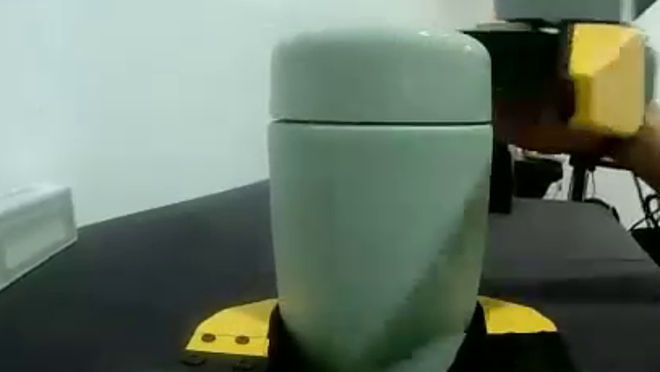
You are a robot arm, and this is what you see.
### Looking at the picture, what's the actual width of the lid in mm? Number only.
19

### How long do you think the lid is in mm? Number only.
50

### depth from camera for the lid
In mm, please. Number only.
66

